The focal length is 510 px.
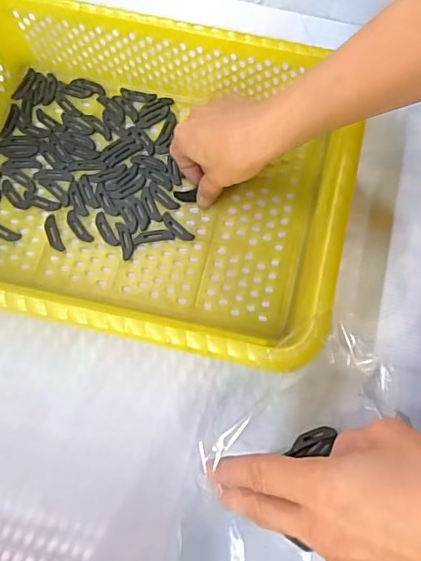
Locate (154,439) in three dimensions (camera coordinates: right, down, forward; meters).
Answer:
(-0.039, 0.120, 0.440)

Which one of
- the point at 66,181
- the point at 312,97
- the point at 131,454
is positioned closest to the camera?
the point at 312,97

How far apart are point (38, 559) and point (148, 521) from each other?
0.08 m

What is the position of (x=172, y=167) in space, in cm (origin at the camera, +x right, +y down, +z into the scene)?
(-3.2, -11.0, 47.8)

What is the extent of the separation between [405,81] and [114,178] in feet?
0.92

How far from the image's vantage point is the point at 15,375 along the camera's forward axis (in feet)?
1.53

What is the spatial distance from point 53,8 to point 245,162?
219 mm

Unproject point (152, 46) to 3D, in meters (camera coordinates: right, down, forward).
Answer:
(-0.049, -0.208, 0.436)

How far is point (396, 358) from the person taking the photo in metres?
0.42

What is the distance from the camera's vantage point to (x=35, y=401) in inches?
17.92

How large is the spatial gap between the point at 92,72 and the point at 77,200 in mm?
128

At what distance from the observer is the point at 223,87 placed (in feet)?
1.51

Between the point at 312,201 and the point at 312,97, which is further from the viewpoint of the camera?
the point at 312,201

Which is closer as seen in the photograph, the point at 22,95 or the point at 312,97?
the point at 312,97

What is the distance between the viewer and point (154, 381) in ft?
1.46

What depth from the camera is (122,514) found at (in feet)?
1.43

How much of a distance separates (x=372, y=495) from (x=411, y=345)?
0.22m

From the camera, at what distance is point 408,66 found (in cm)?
28.9

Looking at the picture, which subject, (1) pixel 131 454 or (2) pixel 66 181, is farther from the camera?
(2) pixel 66 181

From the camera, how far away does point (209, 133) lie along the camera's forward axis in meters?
0.38

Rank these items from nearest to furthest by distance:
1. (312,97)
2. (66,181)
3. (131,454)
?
(312,97), (131,454), (66,181)

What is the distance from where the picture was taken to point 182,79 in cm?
46.6

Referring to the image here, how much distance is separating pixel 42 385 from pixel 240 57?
12.47 inches
